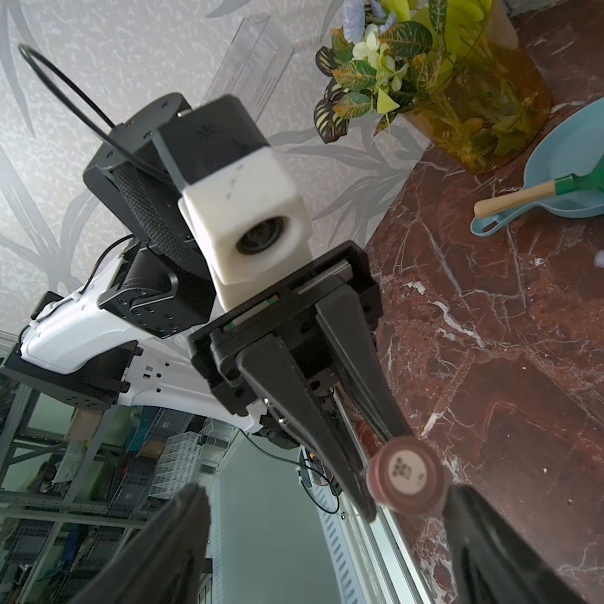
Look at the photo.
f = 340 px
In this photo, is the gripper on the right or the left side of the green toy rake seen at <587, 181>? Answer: left
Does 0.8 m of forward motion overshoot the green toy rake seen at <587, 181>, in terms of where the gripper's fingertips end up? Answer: yes
